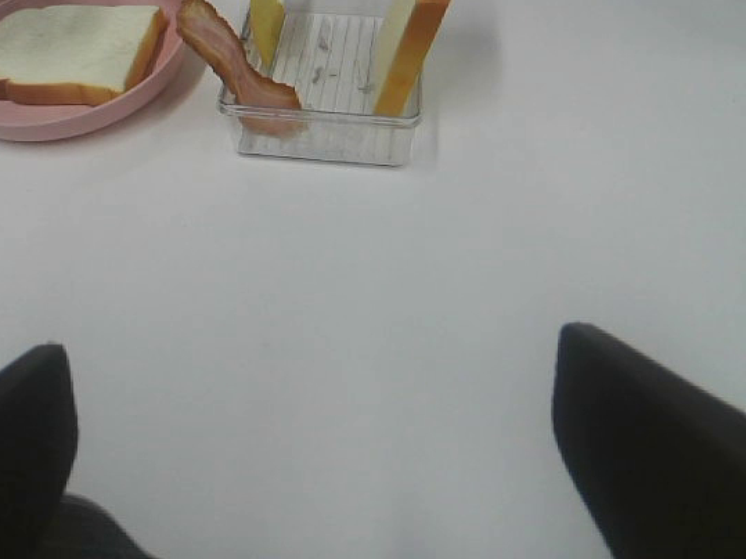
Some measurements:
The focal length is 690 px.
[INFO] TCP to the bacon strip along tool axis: 34.9 cm.
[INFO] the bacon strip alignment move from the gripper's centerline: 5.4 cm left, then 1.6 cm up.
